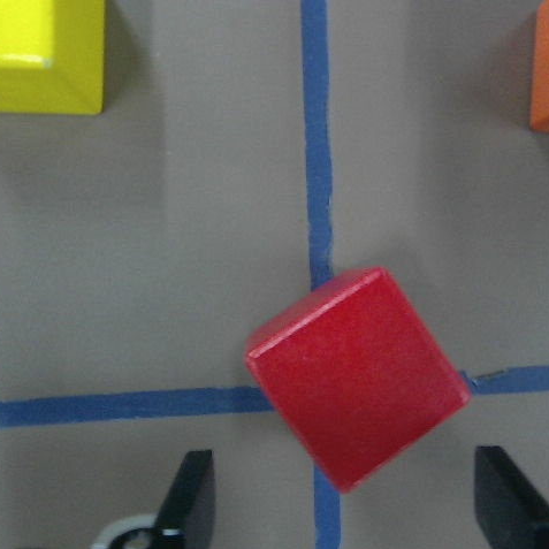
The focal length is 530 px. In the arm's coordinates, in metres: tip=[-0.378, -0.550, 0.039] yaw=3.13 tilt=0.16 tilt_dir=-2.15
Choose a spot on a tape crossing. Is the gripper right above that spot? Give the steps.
Tape crossing: at (242, 399)
Going straight down, the gripper lands at: (341, 469)
Error right in the picture ≈ -0.030 m
Error up in the picture ≈ 0.014 m
Picture right, in the arm's axes = (cos(yaw), sin(yaw)) = (cos(3.13), sin(3.13)) = (-1.000, 0.012)
Picture up, in the arm's axes = (-sin(yaw), cos(yaw)) = (-0.012, -1.000)
Move = error right × picture right + error up × picture up = -0.030 × (-1.000, 0.012) + 0.014 × (-0.012, -1.000) = (0.030, -0.014) m
New position = tip + move = (-0.378, -0.550) + (0.030, -0.014) = (-0.348, -0.564) m
Length of the move = √(0.030² + (-0.014)²) = 0.033 m
Lined up (within 0.02 m)? 0.033 ≥ 0.02, so no
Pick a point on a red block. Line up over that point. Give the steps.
Red block: at (357, 375)
Going straight down, the gripper lands at: (341, 469)
Error right in the picture ≈ 0.005 m
Error up in the picture ≈ 0.029 m
Picture right, in the arm's axes = (cos(yaw), sin(yaw)) = (cos(3.13), sin(3.13)) = (-1.000, 0.012)
Picture up, in the arm's axes = (-sin(yaw), cos(yaw)) = (-0.012, -1.000)
Move = error right × picture right + error up × picture up = 0.005 × (-1.000, 0.012) + 0.029 × (-0.012, -1.000) = (-0.005, -0.029) m
New position = tip + move = (-0.378, -0.550) + (-0.005, -0.029) = (-0.383, -0.579) m
Length of the move = √((-0.005)² + (-0.029)²) = 0.029 m
Already lined up (within 0.02 m)? 0.029 ≥ 0.02, so no
